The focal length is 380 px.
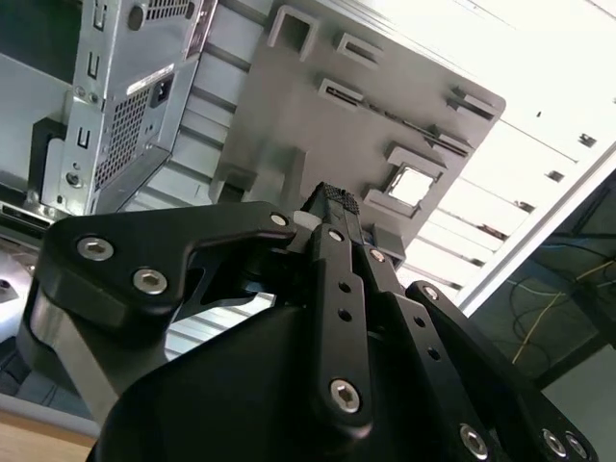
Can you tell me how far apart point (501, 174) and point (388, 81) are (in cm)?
15.2

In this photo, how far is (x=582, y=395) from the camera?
5.224 feet

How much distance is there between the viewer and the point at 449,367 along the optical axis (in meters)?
0.086

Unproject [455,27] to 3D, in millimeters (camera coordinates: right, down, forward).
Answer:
(122, -164, 308)

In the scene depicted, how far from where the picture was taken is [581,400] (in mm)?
1589

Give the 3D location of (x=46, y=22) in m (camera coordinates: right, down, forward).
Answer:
(-0.167, -0.132, 0.242)

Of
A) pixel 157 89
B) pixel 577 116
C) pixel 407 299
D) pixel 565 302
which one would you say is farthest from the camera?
pixel 565 302

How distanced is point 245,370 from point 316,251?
0.047m

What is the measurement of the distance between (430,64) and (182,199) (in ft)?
0.898

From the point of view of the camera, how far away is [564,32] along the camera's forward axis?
0.307 metres

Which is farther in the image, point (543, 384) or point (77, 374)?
point (543, 384)

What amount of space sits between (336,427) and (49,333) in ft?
0.195

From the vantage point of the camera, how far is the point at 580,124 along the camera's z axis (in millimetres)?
346

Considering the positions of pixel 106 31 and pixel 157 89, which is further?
pixel 157 89

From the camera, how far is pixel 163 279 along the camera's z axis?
76 mm

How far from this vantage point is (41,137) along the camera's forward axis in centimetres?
19.5

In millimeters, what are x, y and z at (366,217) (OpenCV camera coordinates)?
(62, -11, 396)

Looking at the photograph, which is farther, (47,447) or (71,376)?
(47,447)

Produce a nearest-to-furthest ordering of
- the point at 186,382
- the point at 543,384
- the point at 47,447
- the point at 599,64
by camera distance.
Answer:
1. the point at 186,382
2. the point at 599,64
3. the point at 47,447
4. the point at 543,384

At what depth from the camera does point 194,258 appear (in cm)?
9.1

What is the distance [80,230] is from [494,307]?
171.3cm

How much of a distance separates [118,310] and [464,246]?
1.348ft

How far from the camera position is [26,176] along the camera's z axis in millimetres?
219
